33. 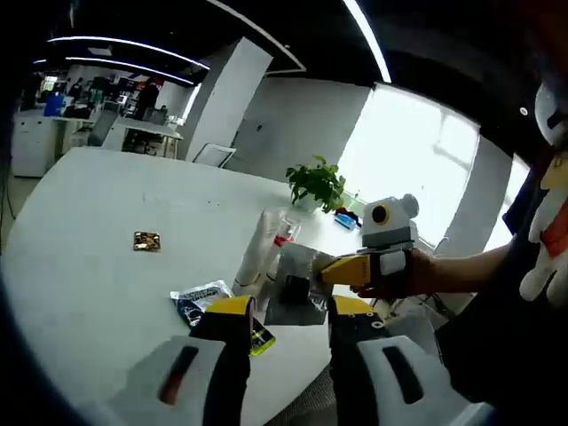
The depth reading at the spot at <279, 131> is 3.1 m.
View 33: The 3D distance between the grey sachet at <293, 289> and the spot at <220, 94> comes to 3.0 m.
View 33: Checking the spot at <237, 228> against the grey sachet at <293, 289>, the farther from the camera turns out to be the spot at <237, 228>.
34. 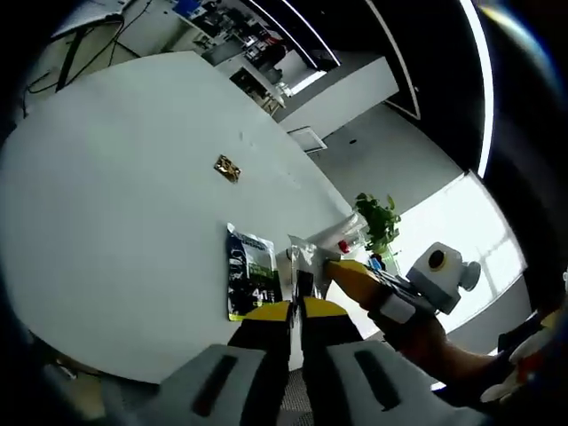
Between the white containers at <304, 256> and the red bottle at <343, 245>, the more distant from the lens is the red bottle.
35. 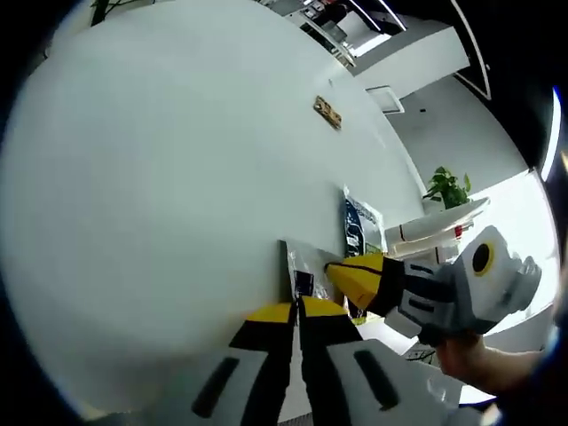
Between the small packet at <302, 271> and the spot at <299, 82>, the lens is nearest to the small packet at <302, 271>.
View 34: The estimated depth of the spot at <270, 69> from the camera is 2.7 m.
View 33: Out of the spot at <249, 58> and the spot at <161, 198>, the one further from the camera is the spot at <249, 58>.
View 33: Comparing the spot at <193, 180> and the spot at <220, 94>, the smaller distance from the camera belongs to the spot at <193, 180>.
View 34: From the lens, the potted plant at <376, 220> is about 1.0 m away.
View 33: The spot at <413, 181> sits 2.0 m from the camera.
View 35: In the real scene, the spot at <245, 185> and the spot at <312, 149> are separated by 0.1 m, point to point.
